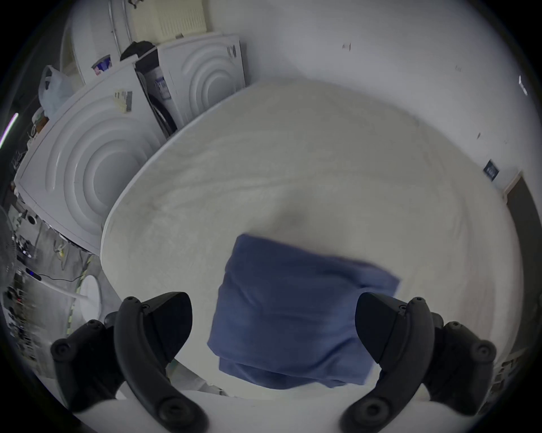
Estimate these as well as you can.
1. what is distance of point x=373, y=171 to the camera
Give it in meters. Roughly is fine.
0.31
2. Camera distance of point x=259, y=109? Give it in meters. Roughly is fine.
0.45
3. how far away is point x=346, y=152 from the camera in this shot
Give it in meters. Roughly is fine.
0.34
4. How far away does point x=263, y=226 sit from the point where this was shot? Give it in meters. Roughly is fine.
0.26
